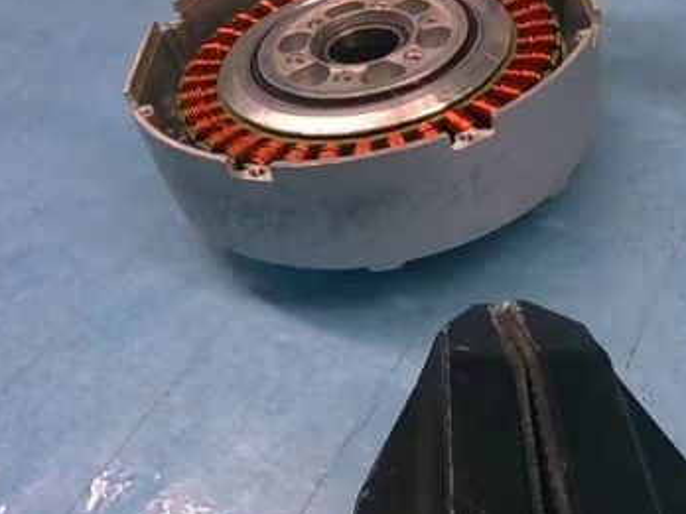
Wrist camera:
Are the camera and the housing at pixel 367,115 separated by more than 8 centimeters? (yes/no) yes
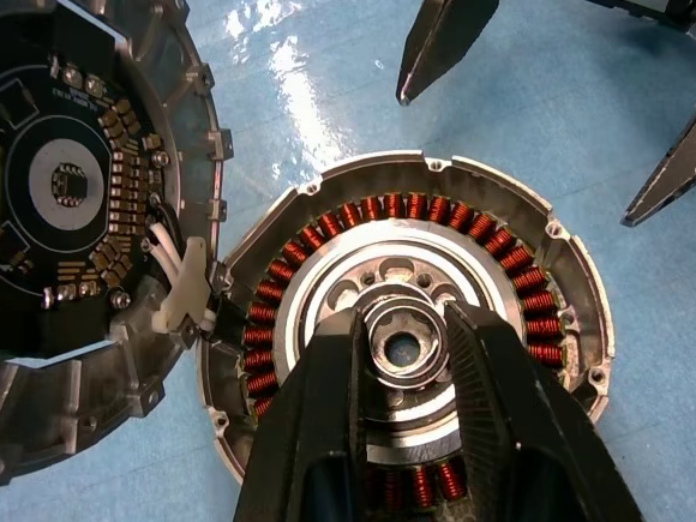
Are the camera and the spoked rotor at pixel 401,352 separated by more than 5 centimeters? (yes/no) yes
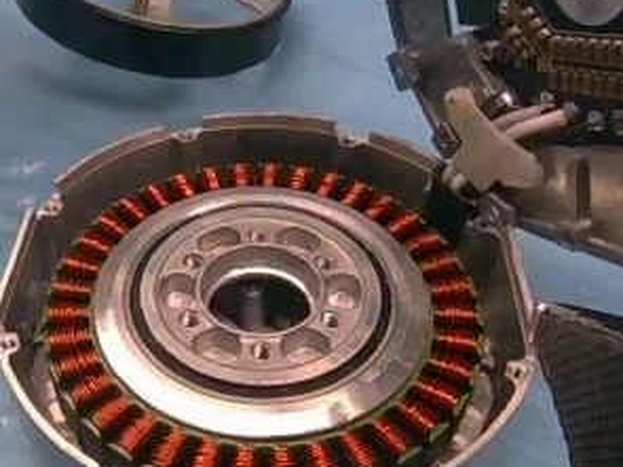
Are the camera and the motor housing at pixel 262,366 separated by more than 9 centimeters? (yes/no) yes
